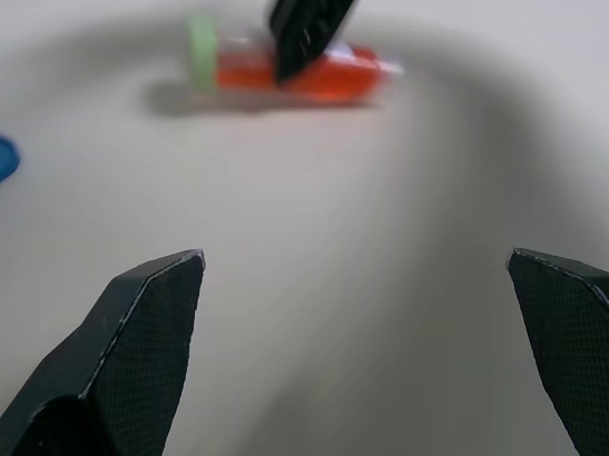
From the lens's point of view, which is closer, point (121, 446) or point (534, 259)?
point (121, 446)

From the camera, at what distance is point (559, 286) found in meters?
0.08

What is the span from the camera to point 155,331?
2.92 inches

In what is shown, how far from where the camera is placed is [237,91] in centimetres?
25.0

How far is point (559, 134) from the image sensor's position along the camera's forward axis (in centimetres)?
26.5

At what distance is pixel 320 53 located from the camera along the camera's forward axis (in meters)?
0.22

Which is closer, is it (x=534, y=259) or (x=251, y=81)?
(x=534, y=259)

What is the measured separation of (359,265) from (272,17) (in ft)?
0.46

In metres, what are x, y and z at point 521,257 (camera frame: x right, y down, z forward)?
(0.048, 0.007, 0.096)

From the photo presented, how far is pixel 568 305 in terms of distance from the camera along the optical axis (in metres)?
0.08

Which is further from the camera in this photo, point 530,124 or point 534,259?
point 530,124

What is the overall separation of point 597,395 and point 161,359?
72 millimetres

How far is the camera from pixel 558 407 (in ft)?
0.26

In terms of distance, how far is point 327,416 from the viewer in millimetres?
131

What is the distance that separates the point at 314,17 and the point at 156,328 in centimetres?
17.2

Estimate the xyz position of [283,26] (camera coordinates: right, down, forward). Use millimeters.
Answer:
(-10, -96, 209)

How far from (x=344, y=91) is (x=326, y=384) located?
0.538 ft

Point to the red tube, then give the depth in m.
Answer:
(335, 77), 0.237 m
